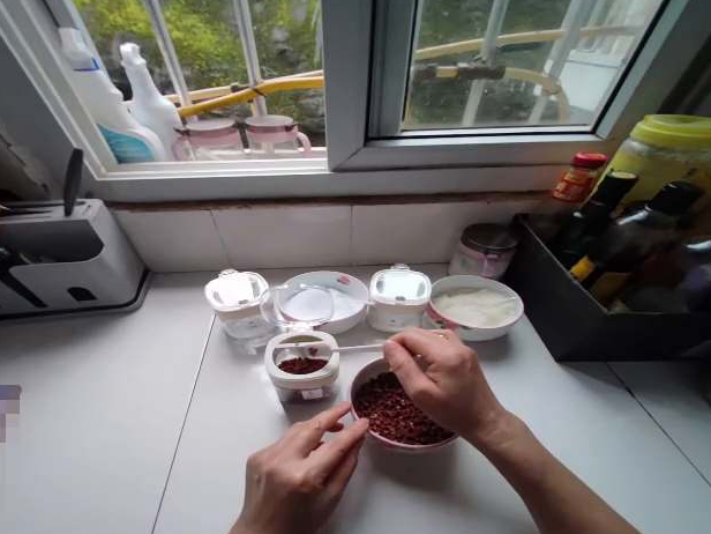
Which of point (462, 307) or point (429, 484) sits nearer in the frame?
point (429, 484)

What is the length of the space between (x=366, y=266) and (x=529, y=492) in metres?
0.42

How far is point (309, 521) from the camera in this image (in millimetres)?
248

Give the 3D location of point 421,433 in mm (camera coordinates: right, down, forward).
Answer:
(60, 204, 324)

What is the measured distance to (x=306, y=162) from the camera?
518 millimetres

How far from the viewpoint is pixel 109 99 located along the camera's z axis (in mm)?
499

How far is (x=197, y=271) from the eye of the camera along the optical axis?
23.81 inches

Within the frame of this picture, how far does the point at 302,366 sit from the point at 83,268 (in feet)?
1.04

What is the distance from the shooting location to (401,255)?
610 millimetres

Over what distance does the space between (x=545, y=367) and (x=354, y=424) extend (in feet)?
0.90

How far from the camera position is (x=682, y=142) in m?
0.41

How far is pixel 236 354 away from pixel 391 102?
1.542ft

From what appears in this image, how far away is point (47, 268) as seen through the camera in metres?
0.43

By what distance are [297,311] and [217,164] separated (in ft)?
0.98

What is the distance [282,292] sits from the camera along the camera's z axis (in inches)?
19.18

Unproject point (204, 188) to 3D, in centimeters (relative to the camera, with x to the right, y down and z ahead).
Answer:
(-20.8, -13.9, 49.5)

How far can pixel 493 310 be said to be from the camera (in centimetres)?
47.2

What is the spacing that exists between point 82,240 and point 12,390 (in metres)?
0.24

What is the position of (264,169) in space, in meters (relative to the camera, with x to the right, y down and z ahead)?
(-0.128, -0.178, 0.511)
